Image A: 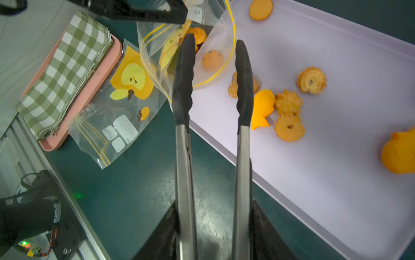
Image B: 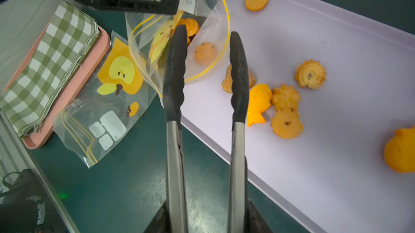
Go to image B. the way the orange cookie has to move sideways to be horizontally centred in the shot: left.
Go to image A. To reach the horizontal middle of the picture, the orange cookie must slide left.
